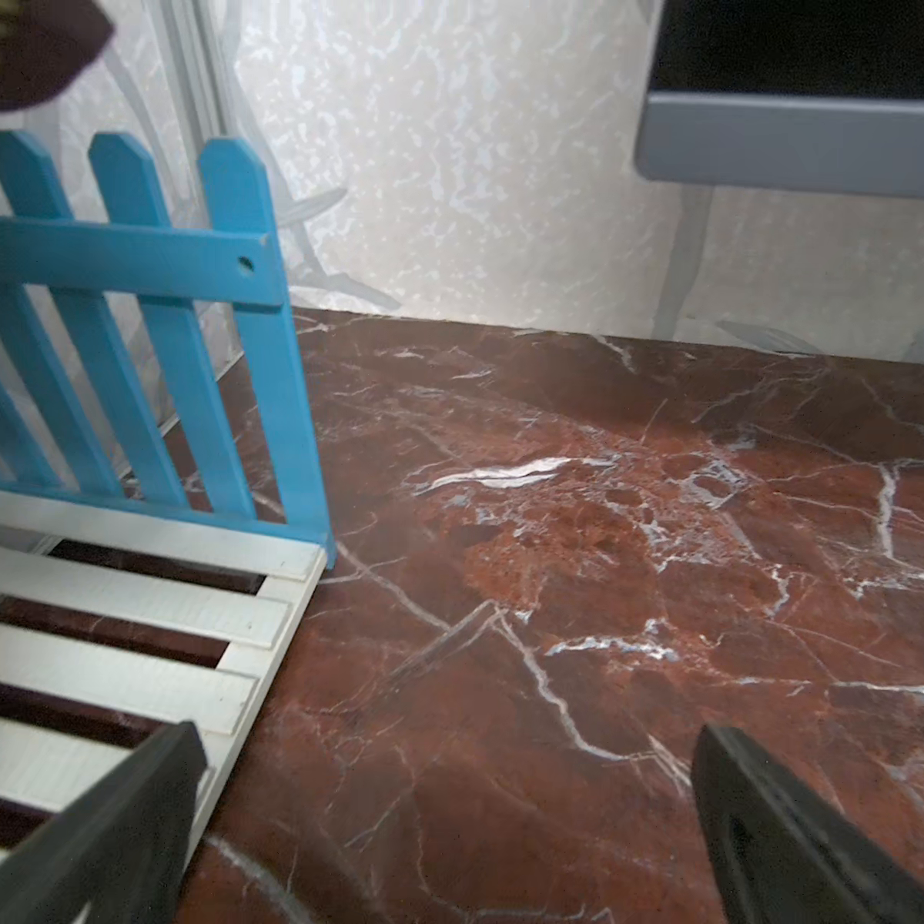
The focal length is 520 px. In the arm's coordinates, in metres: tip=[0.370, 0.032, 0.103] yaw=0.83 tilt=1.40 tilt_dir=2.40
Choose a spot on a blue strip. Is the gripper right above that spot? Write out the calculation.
Blue strip: at (118, 159)
Going straight down, the gripper lands at: (446, 922)
Error right in the picture ~ -0.102 m
Error up in the picture ~ 0.137 m
Picture right, in the arm's axes = (cos(yaw), sin(yaw)) = (cos(0.83), sin(0.83)) = (0.675, 0.738)
Picture up, in the arm's axes = (-sin(yaw), cos(yaw)) = (-0.738, 0.675)
Move = error right * picture right + error up * picture up = -0.102 * (0.675, 0.738) + 0.137 * (-0.738, 0.675) = (-0.170, 0.017) m
Goal = tip + move = (0.370, 0.032) + (-0.170, 0.017) = (0.200, 0.049) m
Distance to move = sqrt((-0.170)**2 + 0.017**2) = 0.171 m
Lined up (within 0.02 m)? 0.171 >= 0.02, so no
